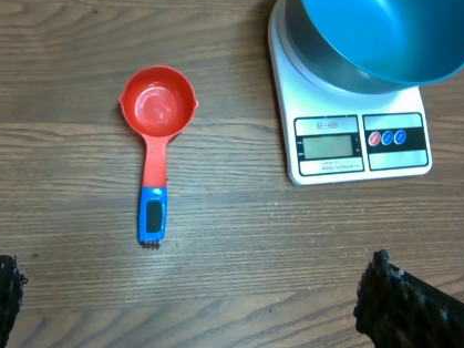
Tell me the gap between the fingertips and the scoop at pixel (158, 102). Reply in plain English.
=> Distance from the claw tips to the scoop at pixel (158, 102) is estimated at 25 centimetres.
Is the white scale at pixel (356, 135) leftward or rightward of the gripper? Reply in plain English.
=> To center on the white scale at pixel (356, 135), the arm must translate right.
Tell me how far into the scene the white scale at pixel (356, 135) sits, measured from the camera. Reply in plain English.
=> In this image, the depth of the white scale at pixel (356, 135) is roughly 35 centimetres.
